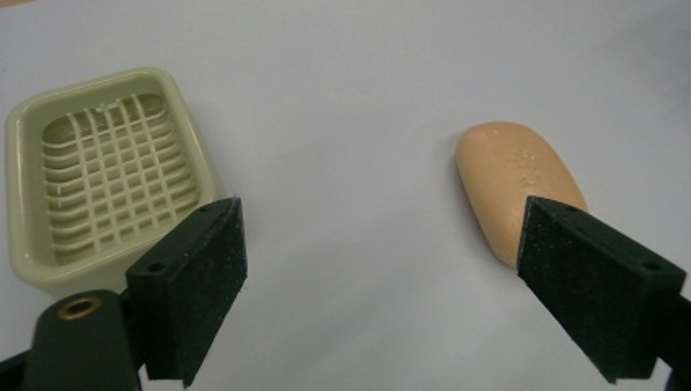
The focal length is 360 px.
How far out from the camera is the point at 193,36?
10.93 inches

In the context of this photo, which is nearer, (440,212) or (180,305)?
(180,305)

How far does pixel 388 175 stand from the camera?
0.207m

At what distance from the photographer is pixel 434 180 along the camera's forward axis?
0.677ft

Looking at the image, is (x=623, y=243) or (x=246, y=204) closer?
(x=623, y=243)

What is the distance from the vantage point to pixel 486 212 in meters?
0.174

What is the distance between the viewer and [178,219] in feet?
0.556

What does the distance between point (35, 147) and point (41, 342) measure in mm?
175

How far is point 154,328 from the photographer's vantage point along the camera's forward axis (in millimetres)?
64

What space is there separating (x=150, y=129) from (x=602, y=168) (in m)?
0.269

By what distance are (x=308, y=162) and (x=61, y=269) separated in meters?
0.126

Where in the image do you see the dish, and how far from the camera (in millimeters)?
[106, 175], 181 millimeters

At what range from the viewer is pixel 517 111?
24.1 cm

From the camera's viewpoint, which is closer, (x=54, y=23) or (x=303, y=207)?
(x=303, y=207)

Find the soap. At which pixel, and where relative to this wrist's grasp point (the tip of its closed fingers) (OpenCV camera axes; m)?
(515, 180), offset (0.076, -0.015, 0.063)

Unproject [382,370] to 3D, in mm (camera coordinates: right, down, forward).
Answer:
(15, 74, 150)

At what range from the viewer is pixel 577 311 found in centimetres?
7.7

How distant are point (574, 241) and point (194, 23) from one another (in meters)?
0.311

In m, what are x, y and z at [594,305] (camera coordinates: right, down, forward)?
(0.051, 0.023, 0.073)
